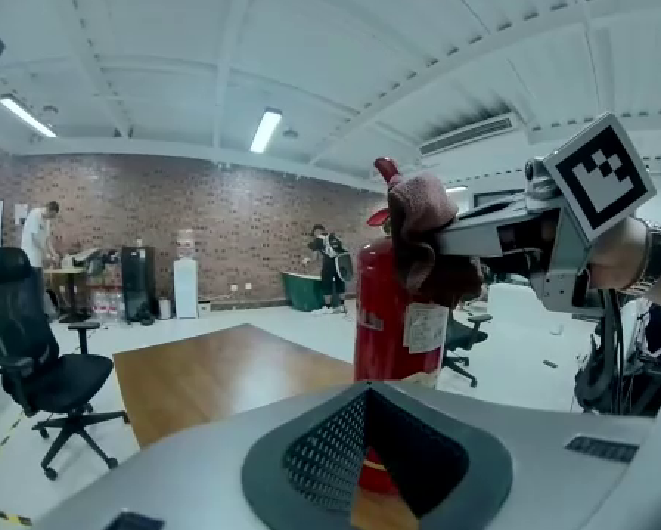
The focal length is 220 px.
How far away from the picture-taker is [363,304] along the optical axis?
0.881 ft

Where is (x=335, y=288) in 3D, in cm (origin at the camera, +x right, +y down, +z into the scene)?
(7.7, 37.6, 355.2)

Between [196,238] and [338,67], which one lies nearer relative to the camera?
[338,67]

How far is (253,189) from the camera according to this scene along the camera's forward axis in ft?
12.198

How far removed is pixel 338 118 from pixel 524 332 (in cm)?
411.8

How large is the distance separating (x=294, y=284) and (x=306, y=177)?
6.674 feet

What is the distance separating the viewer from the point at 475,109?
2.016 metres

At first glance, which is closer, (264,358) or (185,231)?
(264,358)

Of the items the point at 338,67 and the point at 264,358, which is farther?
the point at 338,67

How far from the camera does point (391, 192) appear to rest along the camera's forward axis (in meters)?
0.176

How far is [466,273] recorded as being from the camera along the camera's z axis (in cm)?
18.7

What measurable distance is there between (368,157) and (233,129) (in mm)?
2369

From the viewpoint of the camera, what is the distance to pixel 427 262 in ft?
0.610

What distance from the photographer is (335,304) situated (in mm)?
3618

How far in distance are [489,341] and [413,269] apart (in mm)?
3024

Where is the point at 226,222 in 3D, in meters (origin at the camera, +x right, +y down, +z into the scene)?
(-1.718, -0.691, 3.560)

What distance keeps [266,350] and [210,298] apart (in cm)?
319.7

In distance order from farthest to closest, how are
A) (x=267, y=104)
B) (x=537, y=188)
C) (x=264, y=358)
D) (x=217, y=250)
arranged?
(x=217, y=250), (x=267, y=104), (x=264, y=358), (x=537, y=188)

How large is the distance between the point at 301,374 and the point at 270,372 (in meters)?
0.095

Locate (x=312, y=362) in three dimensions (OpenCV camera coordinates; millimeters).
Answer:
(-67, 325, 718)

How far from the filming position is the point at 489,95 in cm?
169.2

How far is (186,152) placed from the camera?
3.121 metres

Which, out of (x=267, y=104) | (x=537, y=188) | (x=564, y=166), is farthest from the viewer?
(x=267, y=104)
